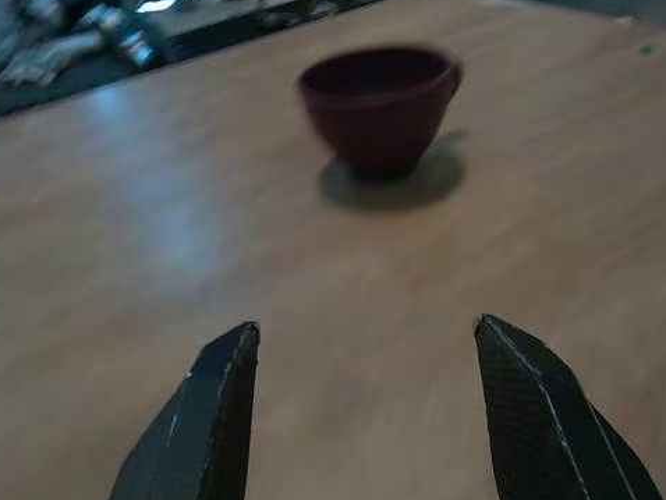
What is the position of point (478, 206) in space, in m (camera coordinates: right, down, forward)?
(0.084, -0.025, 0.333)

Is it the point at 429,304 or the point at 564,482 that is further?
the point at 429,304

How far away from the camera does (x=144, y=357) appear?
26.7 centimetres

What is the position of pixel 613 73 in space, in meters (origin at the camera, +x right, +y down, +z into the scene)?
(0.226, -0.142, 0.468)

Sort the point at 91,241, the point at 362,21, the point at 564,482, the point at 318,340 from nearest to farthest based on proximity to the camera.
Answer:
the point at 564,482, the point at 318,340, the point at 91,241, the point at 362,21

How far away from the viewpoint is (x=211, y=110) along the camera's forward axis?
20.85 inches

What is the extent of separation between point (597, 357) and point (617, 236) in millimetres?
89

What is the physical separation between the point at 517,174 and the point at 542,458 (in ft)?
0.991

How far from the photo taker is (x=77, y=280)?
1.080 ft

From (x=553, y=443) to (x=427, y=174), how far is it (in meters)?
0.309

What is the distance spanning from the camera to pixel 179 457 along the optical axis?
0.070m

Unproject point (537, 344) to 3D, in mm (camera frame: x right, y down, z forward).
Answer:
(34, 16, 95)

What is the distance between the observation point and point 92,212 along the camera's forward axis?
0.397 m

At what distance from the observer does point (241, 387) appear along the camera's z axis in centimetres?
8.5

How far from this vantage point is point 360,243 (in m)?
0.319

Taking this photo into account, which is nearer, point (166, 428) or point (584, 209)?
point (166, 428)

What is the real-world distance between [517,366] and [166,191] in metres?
0.357

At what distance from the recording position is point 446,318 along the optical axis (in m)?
0.260

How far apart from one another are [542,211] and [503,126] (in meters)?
0.117

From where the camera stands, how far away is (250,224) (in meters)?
0.353

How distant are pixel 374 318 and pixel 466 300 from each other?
0.144 feet

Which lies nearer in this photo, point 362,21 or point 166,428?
point 166,428

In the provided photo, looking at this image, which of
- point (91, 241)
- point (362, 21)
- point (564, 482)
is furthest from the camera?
point (362, 21)
